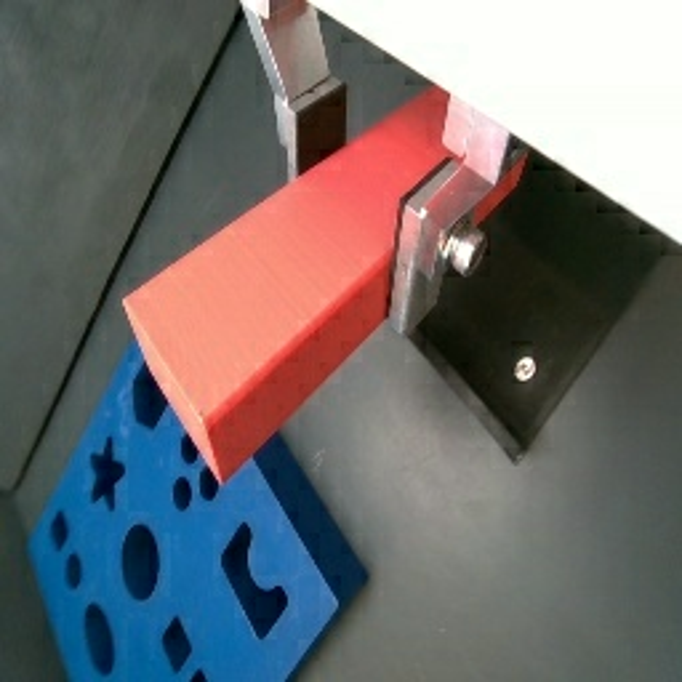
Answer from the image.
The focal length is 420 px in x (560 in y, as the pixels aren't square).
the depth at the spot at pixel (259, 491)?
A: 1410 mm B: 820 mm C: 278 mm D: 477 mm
C
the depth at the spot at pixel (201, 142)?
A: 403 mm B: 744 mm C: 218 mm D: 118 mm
A
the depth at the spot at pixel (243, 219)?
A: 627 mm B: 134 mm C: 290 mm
B
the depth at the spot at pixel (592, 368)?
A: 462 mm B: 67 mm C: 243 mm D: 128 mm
C
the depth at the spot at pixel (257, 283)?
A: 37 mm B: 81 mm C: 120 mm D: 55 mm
C
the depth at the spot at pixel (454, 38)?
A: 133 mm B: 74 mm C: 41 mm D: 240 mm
B
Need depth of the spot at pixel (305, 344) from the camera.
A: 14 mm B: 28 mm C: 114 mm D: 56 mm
C
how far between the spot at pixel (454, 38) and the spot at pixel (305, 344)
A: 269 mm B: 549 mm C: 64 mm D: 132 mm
C
